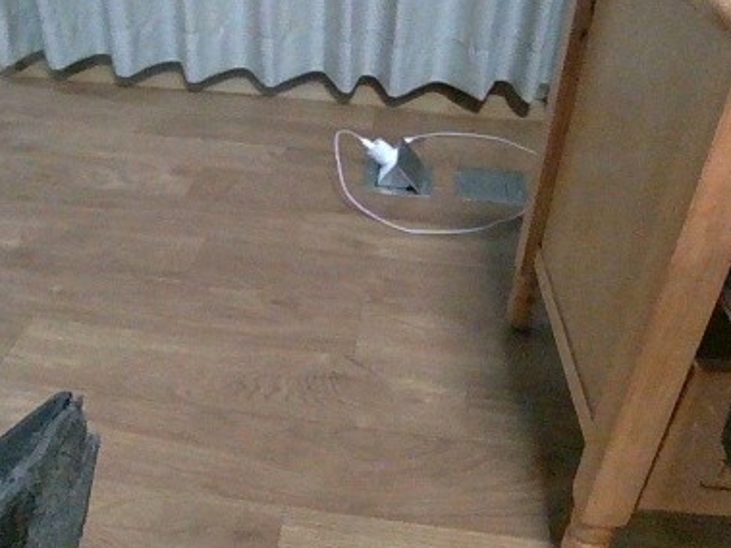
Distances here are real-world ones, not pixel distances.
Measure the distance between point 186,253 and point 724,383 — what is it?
750mm

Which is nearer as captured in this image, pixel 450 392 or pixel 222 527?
pixel 222 527

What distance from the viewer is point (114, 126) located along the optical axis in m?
1.418

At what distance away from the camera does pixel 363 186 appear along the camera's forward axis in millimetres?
1298

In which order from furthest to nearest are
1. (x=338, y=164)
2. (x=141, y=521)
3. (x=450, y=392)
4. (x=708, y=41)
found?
(x=338, y=164) → (x=450, y=392) → (x=141, y=521) → (x=708, y=41)

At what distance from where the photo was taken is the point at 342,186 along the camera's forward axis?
1292mm

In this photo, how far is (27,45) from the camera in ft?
5.153

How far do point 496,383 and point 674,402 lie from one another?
37.6 cm

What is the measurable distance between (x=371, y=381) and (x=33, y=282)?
1.552 feet

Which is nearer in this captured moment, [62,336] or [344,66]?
[62,336]

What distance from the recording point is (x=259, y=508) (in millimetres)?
736

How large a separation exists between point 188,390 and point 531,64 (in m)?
1.037

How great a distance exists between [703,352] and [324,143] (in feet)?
3.243

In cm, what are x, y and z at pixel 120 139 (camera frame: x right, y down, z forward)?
(-44.6, -24.4, 137.3)

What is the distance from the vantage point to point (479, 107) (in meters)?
1.618

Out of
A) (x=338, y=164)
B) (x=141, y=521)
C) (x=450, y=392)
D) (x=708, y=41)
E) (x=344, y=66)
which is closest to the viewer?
(x=708, y=41)

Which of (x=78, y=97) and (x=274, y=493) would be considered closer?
(x=274, y=493)

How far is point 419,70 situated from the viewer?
1.569m

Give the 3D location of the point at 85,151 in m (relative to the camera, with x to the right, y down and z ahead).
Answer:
(-0.490, -0.215, 1.319)

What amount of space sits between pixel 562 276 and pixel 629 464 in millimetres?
264

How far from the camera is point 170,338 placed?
3.067 ft

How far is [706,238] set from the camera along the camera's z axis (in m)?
0.469

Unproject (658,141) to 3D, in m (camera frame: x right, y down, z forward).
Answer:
(0.196, -0.089, 0.524)
